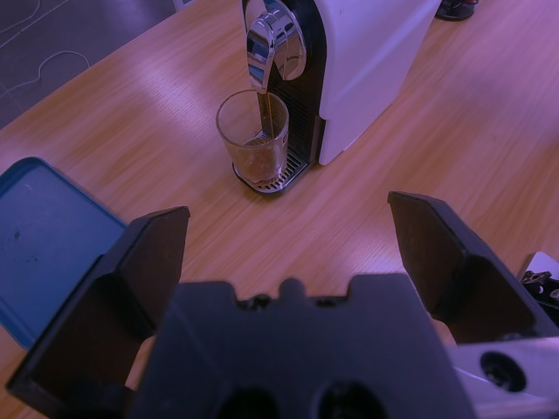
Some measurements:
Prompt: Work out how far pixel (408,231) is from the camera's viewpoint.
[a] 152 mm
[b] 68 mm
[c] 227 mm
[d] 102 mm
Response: [d] 102 mm

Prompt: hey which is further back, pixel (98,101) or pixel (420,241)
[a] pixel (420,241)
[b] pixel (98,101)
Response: [b] pixel (98,101)

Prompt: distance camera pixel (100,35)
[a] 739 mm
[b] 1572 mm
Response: [b] 1572 mm

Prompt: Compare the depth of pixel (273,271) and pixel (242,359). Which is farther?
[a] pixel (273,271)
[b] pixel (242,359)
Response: [a] pixel (273,271)

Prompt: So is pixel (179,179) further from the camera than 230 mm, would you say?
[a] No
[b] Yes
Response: [b] Yes

